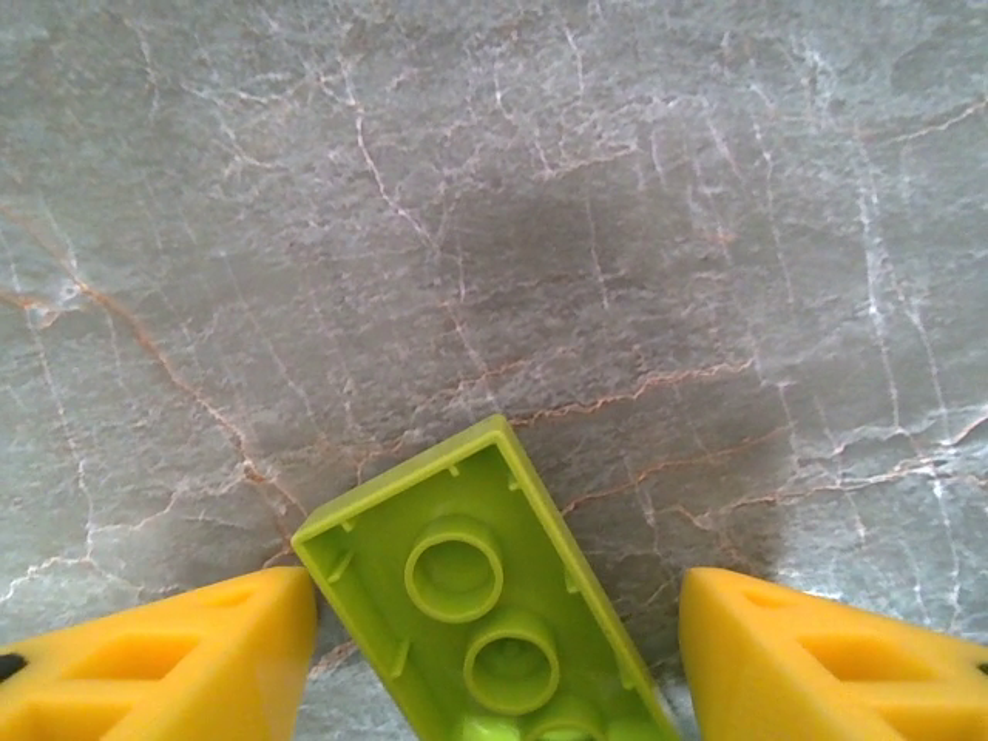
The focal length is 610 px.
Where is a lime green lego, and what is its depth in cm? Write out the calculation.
Position in the image: (457, 578)
Opposite edges: (386, 685), (590, 570)
Span in pixels = √((590 − 386)² + (685 − 570)²) = 234 px
True span ≈ 3.3 cm
Distance from the camera = focal length × true span / span in pixels = 610 × 3.3 / 234 = 8.6 cm
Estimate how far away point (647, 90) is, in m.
0.08
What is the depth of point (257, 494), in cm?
9.3
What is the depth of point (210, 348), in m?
0.09
